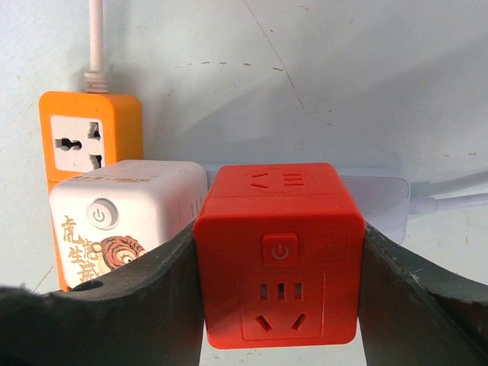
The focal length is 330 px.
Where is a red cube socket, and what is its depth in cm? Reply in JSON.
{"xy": [280, 224], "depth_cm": 11.0}
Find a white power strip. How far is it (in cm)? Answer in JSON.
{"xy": [380, 190], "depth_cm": 18.4}
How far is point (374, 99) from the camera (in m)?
0.198
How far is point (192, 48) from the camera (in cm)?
20.4
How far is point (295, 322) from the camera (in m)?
0.125
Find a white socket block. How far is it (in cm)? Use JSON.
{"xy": [123, 206], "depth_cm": 14.2}
